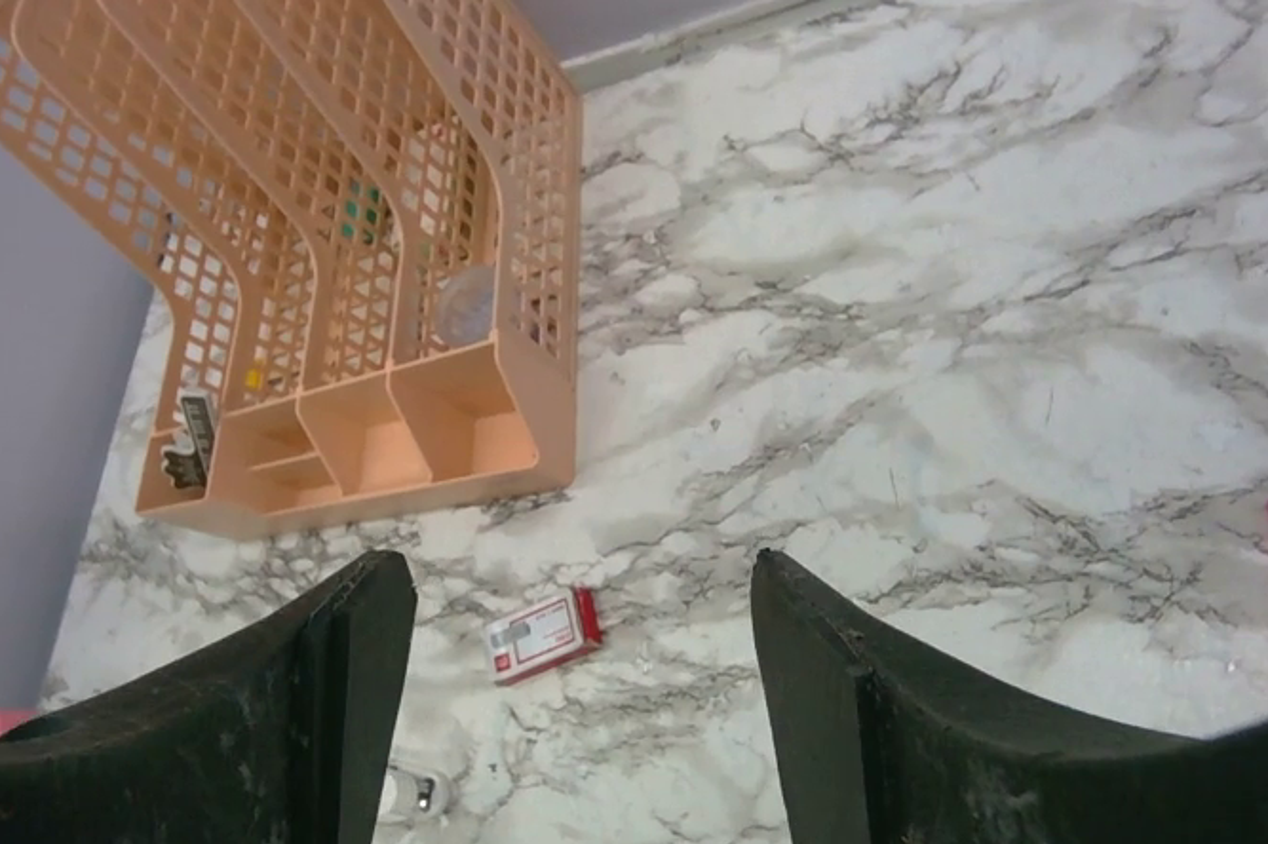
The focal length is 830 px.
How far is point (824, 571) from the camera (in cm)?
43.3
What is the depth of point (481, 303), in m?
0.54
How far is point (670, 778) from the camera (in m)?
0.44
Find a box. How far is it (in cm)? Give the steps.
Pixel: (544, 635)
Endpoints: (531, 607), (554, 665)
Apparent span = √((554 − 531)² + (665 − 607)²) = 62 px
Physical span ≈ 3.7 cm
Depth = focal length × physical span ÷ apparent span = 830 × 3.7 ÷ 62 = 49.5 cm
